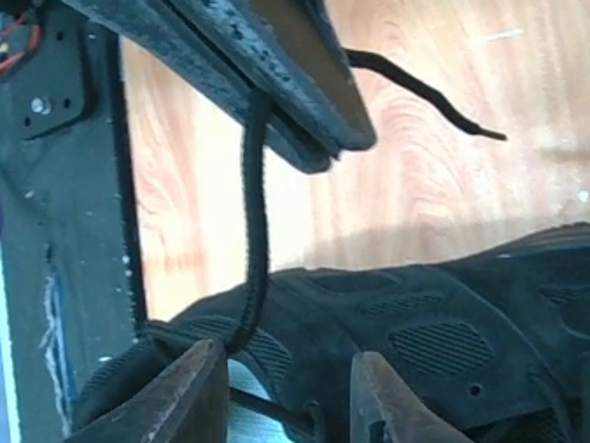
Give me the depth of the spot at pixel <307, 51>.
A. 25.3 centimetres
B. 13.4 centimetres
B
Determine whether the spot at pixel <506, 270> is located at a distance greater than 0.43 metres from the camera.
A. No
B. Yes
A
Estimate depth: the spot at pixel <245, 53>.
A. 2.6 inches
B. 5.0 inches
B
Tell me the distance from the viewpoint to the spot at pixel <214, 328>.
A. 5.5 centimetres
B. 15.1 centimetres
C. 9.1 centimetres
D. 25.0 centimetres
D
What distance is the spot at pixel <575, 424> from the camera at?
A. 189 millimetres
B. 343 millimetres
A
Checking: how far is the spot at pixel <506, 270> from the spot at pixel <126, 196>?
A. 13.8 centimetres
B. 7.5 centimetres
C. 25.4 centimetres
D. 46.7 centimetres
C
